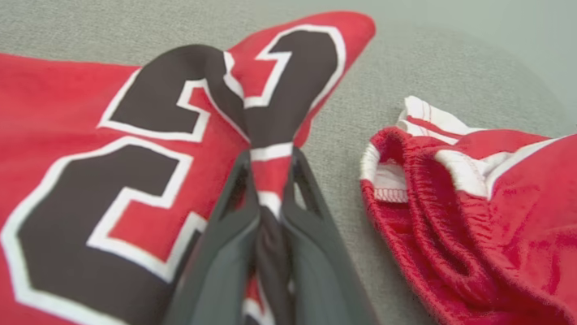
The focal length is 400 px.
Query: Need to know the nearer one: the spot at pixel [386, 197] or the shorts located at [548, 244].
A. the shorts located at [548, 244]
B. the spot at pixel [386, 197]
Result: A.
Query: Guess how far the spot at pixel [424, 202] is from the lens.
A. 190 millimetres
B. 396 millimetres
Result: A.
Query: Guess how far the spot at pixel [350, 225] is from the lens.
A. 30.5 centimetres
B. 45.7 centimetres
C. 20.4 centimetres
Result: C.
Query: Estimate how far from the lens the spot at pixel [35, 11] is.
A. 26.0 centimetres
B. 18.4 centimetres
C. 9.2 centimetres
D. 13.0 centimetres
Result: A.
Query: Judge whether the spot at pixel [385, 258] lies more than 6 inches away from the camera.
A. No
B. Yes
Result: B.
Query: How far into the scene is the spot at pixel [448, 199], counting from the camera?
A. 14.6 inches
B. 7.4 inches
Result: B.
